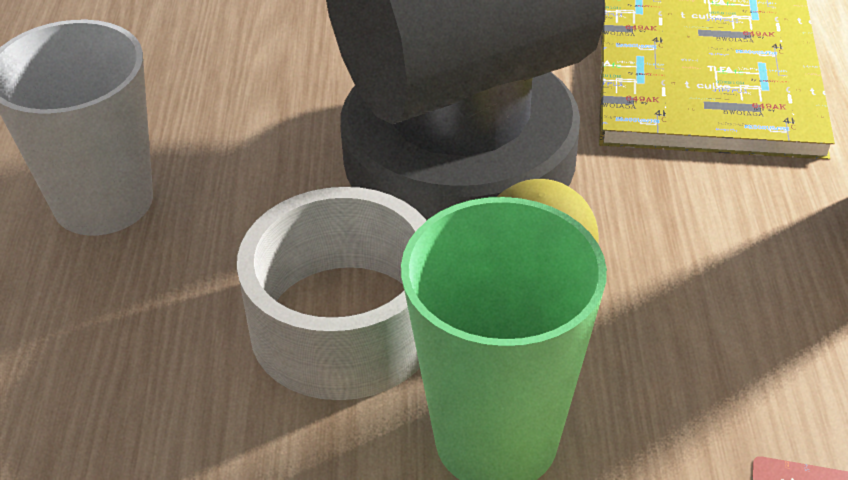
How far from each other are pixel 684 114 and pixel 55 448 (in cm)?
37.5

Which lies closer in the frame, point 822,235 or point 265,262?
point 265,262

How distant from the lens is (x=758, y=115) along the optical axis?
65.6 centimetres

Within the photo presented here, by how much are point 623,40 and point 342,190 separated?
0.235m

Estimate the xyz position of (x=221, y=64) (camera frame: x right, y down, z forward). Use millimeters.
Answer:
(-124, -107, 719)

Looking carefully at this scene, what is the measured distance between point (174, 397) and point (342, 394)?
78 mm

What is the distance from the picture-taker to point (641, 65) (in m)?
0.691

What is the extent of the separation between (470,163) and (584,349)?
17.3 cm

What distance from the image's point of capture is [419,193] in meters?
0.589

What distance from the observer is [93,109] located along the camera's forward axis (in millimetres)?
550

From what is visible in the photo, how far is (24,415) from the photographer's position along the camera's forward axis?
533mm

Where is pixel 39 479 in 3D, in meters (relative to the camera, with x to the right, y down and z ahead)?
(-0.166, 0.103, 0.509)

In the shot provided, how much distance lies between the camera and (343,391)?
532 mm

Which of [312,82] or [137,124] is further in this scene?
[312,82]

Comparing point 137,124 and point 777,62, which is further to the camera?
point 777,62

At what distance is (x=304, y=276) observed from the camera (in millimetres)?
590

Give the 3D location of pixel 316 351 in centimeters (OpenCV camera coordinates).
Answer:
(-4.7, 4.9, 51.3)

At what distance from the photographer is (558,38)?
55.8 centimetres

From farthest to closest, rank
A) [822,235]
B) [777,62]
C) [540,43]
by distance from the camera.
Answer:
[777,62] > [822,235] > [540,43]

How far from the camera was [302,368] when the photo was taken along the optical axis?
1.720 feet

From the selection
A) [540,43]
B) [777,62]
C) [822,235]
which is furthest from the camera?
[777,62]

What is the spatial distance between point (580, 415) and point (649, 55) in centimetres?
26.1

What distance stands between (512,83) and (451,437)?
0.626ft
